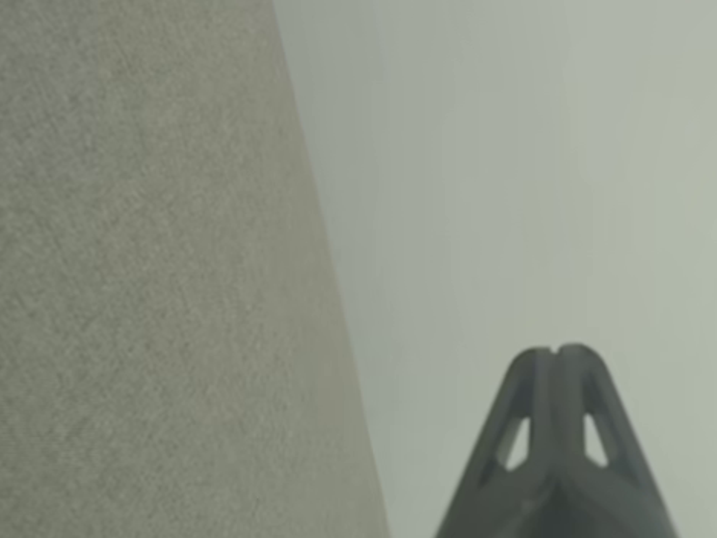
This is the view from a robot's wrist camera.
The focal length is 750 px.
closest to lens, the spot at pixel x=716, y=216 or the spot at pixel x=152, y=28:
The spot at pixel x=152, y=28.
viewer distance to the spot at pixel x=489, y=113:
60.7 cm.
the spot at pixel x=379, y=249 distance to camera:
70.7 cm.
